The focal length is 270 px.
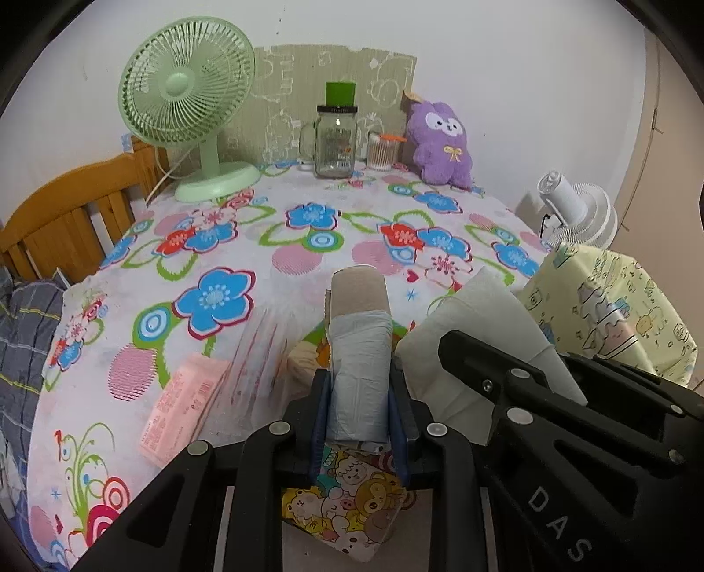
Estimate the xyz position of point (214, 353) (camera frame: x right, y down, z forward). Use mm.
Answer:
(-107, 35, 187)

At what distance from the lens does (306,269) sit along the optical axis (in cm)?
26.4

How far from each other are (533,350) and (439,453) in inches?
2.20

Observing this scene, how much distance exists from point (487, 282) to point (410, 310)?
0.126m

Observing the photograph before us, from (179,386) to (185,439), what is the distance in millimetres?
40

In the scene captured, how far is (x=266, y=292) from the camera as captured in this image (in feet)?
0.780

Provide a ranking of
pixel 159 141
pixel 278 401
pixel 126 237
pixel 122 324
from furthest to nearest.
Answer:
pixel 126 237
pixel 159 141
pixel 122 324
pixel 278 401

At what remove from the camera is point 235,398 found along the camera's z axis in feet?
0.478

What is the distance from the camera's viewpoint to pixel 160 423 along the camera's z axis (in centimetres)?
13.4

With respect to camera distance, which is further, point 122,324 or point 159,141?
point 159,141

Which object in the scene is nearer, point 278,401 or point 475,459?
point 475,459

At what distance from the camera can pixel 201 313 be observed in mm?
213

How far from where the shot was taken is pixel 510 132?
0.543 meters

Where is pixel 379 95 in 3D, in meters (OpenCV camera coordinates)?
(0.053, -0.463, 0.456)

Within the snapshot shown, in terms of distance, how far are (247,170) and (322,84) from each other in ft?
0.811

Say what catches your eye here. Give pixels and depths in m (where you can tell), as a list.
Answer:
- flowered tablecloth (307, 246): 0.293 m
- pink packet (185, 409): 0.144 m
- cardboard tube (359, 303): 0.130 m
- green fan (189, 97)
- purple plush toy (442, 141): 0.445 m
- cartoon-print pack (347, 497): 0.109 m

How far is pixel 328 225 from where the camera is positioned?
0.328 m

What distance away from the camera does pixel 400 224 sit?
1.130 feet
